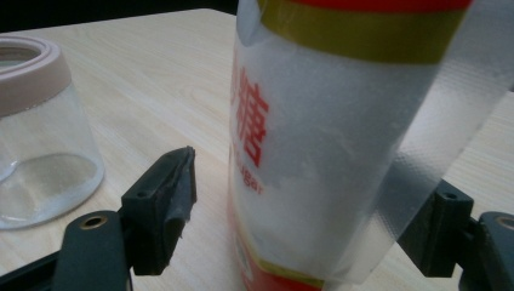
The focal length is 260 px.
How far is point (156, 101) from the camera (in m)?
0.302
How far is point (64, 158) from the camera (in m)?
0.157
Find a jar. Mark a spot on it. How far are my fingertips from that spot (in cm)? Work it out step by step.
Where the fingertips would meet: at (277, 160), depth ≈ 11.2 cm
Jar: at (36, 127), depth ≈ 13.6 cm
Forward = object depth − fingertip depth = 13.6 − 11.2 = 2.4 cm
Right of the fingertips ≈ -12.3 cm
Down from the fingertips ≈ -1.6 cm
Distance = √(forward² + right² + down²) = √(2.4² + (-12.3)² + (-1.6)²) = 12.6 cm
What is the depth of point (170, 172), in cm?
7.9
